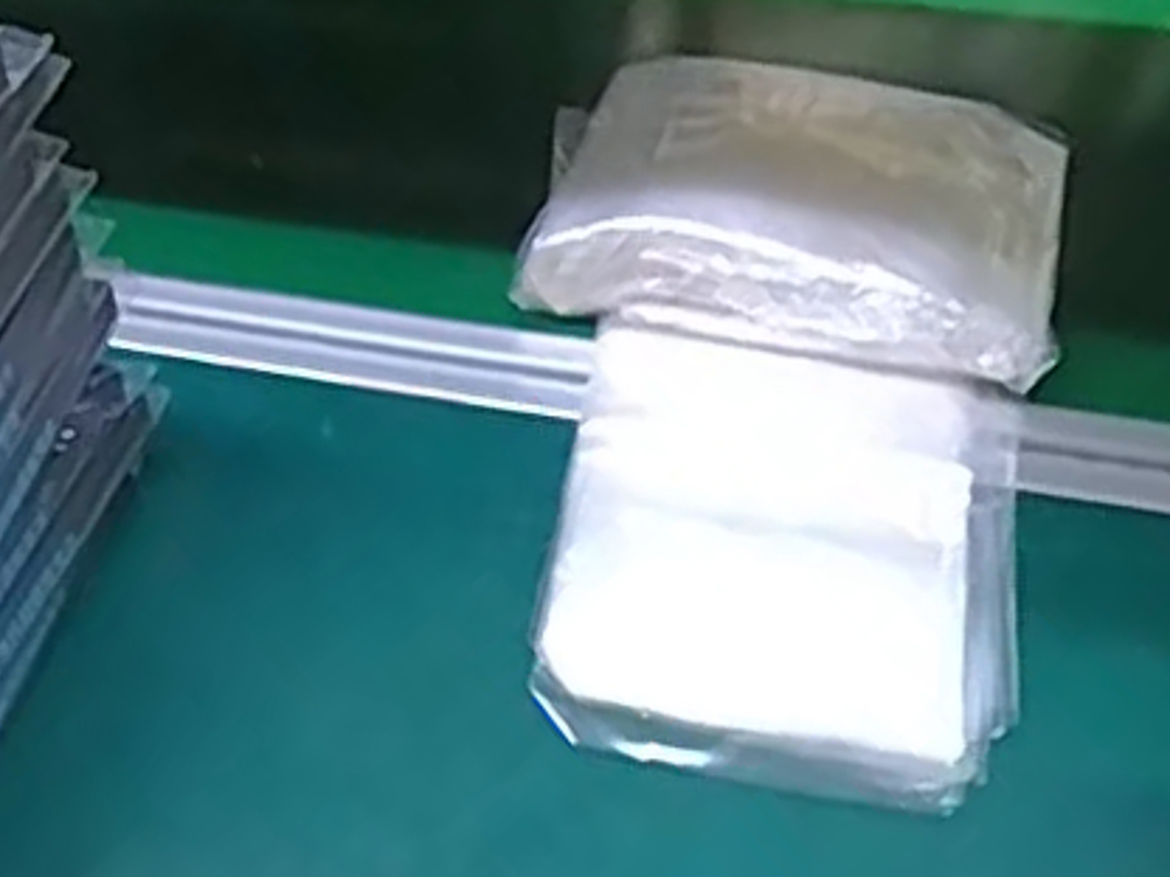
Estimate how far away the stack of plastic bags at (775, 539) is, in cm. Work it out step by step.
Endpoints: (548, 563), (1016, 648)
Physical size ~ 14.6 cm
Size in pixels = sqrt((1016 - 548)**2 + (648 - 563)**2) = 476 px
Focal length ~ 1600 px
Depth = focal length * physical size / size in pixels = 1600 * 14.6 / 476 = 49.1 cm
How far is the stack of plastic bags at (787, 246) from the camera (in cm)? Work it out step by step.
Endpoints: (550, 169), (1058, 257)
Physical size ~ 18.7 cm
Size in pixels = sqrt((1058 - 550)**2 + (257 - 169)**2) = 516 px
Depth = focal length * physical size / size in pixels = 1600 * 18.7 / 516 = 58.0 cm
